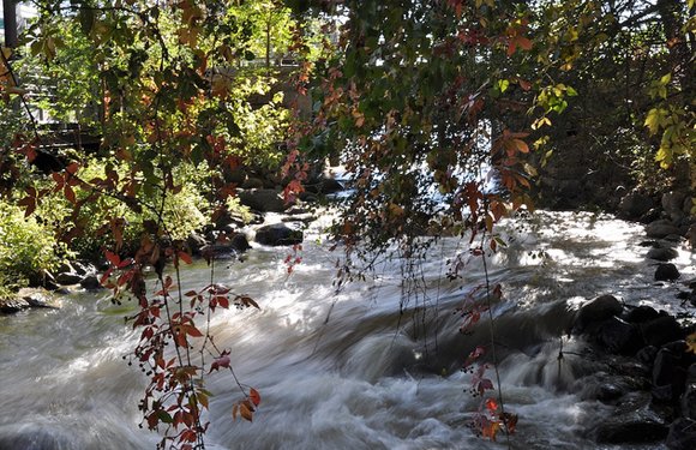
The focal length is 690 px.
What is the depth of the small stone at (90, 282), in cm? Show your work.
Opposite edges: (79, 283), (100, 283)
Physical size ≈ 29.6 cm
Apparent size = 100 - 79 = 21 px
Distance from the camera = focal length * physical size / apparent size = 690 * 29.6 / 21 = 972.6 cm
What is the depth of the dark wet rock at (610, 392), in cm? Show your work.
Opposite edges: (596, 392), (624, 392)
Physical size ≈ 22.0 cm
Apparent size = 624 - 596 = 28 px
Distance from the camera = focal length * physical size / apparent size = 690 * 22.0 / 28 = 542.1 cm
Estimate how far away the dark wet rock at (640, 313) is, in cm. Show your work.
Opposite edges: (622, 314), (662, 314)
Physical size ≈ 38.3 cm
Apparent size = 662 - 622 = 40 px
Distance from the camera = focal length * physical size / apparent size = 690 * 38.3 / 40 = 660.7 cm
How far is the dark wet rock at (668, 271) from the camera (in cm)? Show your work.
Opposite edges: (653, 274), (680, 274)
Physical size ≈ 32.2 cm
Apparent size = 680 - 653 = 27 px
Distance from the camera = focal length * physical size / apparent size = 690 * 32.2 / 27 = 822.9 cm
